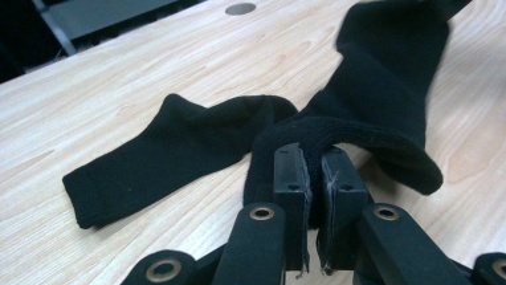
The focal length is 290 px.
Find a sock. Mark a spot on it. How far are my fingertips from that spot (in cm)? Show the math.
Where the fingertips would meet: at (305, 178), depth: about 11.4 cm
Sock: at (195, 138), depth: about 24.0 cm
Ahead = object depth - fingertip depth = 24.0 - 11.4 = 12.6 cm
Right of the fingertips: about -8.1 cm
Down from the fingertips: about -2.5 cm
Straight-line distance = sqrt(ahead^2 + right^2 + down^2) = sqrt(12.6^2 + (-8.1)^2 + (-2.5)^2) = 15.2 cm
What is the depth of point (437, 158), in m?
0.217
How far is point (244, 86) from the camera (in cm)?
30.7
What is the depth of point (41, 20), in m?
1.255
